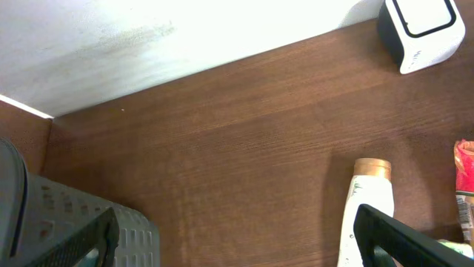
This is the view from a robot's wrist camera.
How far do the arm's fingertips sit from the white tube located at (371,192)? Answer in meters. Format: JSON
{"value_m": 0.302}
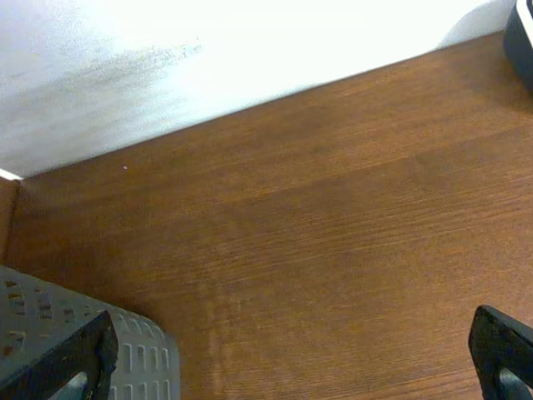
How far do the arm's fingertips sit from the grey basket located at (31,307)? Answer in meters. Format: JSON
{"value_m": 0.224}
